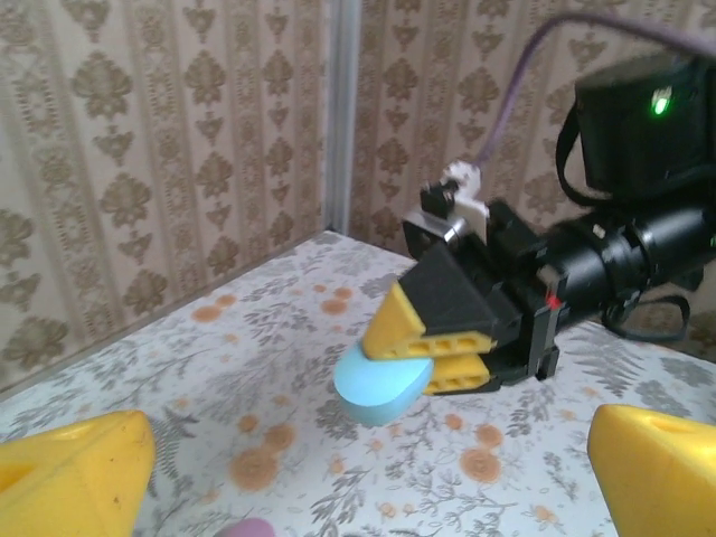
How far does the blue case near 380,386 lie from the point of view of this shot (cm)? 21.8
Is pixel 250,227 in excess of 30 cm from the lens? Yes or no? Yes
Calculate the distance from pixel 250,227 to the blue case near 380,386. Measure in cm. 58.6
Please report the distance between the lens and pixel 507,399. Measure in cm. 50.9
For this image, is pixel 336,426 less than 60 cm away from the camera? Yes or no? Yes
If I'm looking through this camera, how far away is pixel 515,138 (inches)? 26.9
